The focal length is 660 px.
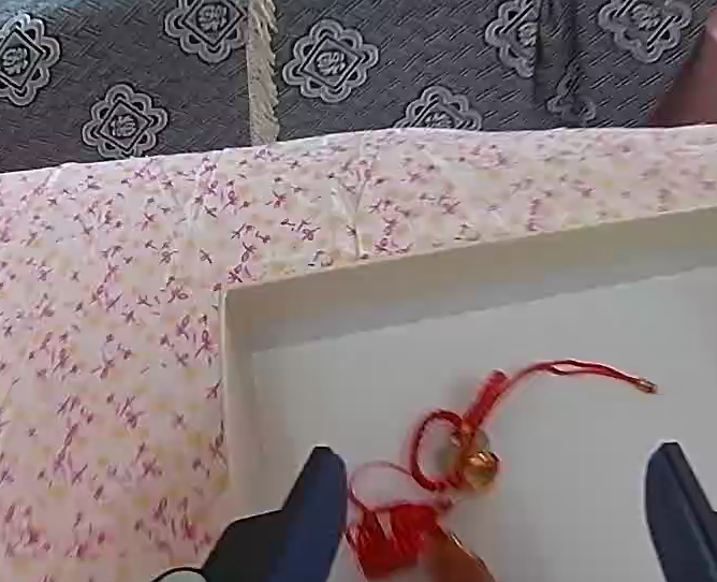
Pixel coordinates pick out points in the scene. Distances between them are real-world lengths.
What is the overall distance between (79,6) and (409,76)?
0.292 meters

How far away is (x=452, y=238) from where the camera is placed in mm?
241

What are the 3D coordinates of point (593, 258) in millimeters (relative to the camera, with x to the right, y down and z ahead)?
(77, -11, 209)

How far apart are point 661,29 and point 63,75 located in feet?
1.678

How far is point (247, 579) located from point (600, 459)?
0.134 meters

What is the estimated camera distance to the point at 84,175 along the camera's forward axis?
283 mm

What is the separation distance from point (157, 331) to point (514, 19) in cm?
43.5

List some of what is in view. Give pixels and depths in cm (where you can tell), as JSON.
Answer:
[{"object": "red cord charm", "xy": [448, 483]}, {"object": "white tray", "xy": [708, 244], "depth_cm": 21.2}]

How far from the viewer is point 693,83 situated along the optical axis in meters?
0.516

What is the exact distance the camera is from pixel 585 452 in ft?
0.608

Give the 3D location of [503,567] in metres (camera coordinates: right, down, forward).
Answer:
(0.038, 0.076, 0.168)

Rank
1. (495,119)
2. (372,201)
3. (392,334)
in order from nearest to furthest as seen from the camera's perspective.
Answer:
(392,334) < (372,201) < (495,119)

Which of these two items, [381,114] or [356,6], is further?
[381,114]

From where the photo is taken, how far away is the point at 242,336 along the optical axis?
202 mm

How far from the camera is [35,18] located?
0.468 m

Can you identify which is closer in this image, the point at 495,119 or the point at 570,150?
the point at 570,150

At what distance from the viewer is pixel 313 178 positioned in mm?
266

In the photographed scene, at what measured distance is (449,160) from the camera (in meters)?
0.267
